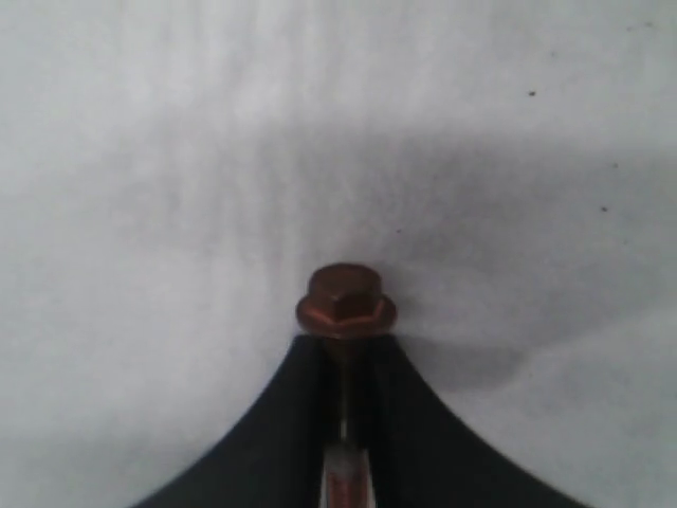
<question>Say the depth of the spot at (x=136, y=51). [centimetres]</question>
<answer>Around 10.1cm.</answer>
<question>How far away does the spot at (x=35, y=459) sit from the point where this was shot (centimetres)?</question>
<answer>Its depth is about 12.7cm.</answer>
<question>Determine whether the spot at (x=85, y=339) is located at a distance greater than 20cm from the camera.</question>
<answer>No.</answer>
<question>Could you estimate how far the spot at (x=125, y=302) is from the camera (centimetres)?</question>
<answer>Roughly 11.7cm.</answer>
